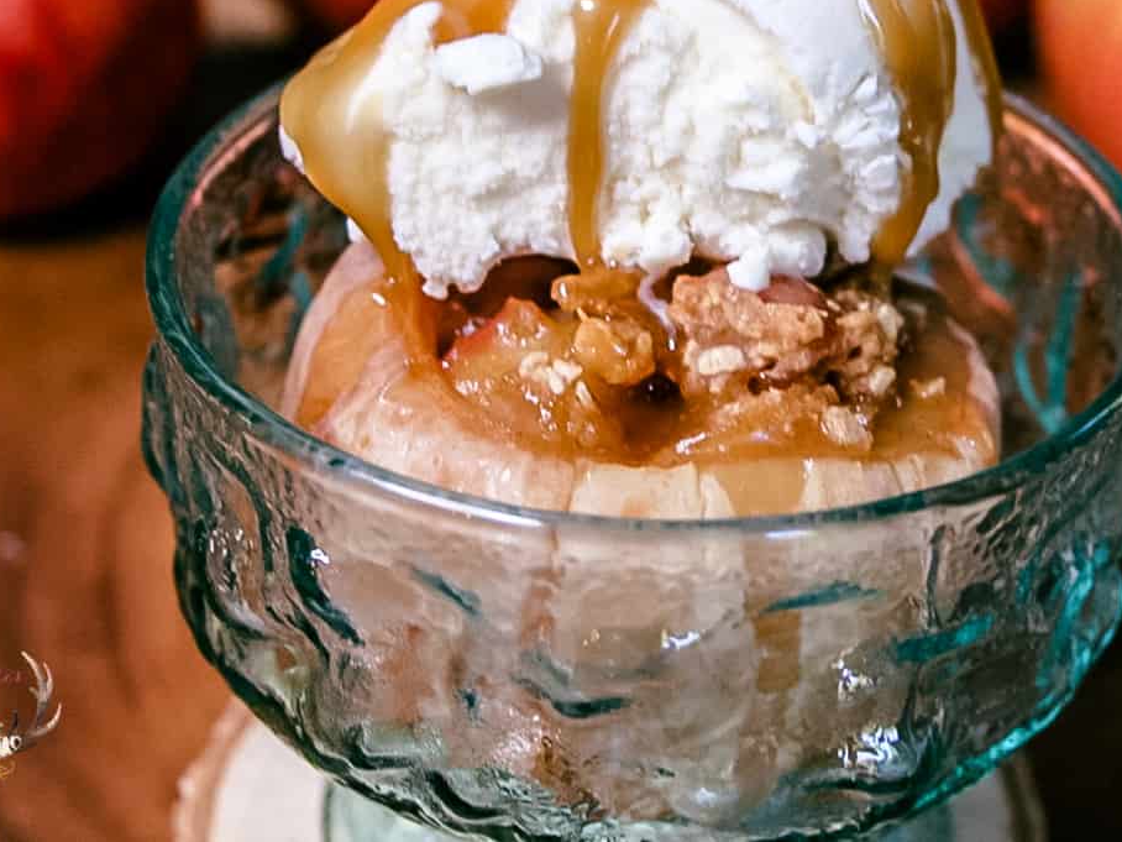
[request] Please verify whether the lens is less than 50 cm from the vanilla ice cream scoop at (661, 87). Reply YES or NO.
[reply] YES
